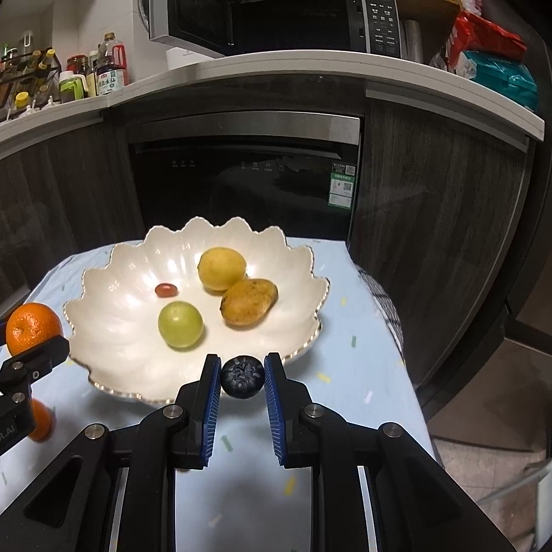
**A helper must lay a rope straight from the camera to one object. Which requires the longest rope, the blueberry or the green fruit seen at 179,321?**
the green fruit

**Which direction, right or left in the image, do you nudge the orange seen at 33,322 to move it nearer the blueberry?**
right

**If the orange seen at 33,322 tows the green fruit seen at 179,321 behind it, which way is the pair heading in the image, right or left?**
left

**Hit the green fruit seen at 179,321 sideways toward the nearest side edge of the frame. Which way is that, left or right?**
left

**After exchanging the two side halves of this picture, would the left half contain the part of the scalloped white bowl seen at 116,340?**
no

